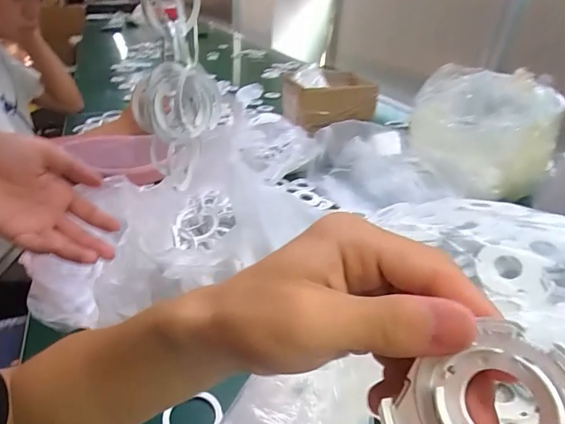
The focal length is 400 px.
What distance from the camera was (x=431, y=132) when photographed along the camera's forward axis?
0.72 m

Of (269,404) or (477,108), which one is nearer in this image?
(269,404)

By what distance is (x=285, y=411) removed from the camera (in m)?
0.27

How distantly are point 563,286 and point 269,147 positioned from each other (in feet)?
1.47

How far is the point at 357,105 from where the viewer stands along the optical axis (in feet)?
2.68

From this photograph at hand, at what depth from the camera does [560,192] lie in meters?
0.57

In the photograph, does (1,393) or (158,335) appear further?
(1,393)

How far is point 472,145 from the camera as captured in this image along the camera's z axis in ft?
2.12

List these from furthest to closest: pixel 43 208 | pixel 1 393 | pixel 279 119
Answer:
pixel 279 119 → pixel 43 208 → pixel 1 393

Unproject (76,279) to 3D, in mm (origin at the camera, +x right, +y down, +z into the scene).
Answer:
(-239, 78, 434)

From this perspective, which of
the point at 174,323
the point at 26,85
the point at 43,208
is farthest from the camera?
the point at 26,85

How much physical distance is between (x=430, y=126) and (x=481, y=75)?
10.9 centimetres

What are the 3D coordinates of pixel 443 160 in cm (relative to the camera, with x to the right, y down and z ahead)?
(25.2, -8.1, 67.9)

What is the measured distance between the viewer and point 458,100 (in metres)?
0.67

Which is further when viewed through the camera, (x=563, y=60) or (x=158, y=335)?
(x=563, y=60)

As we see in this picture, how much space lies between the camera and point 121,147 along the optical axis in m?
0.69

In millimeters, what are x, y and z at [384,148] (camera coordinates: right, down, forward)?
(176, -112, 745)

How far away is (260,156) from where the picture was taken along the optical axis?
715mm

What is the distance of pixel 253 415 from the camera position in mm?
271

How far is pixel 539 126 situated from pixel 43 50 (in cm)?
93.2

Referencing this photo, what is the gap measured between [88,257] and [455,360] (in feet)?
0.92
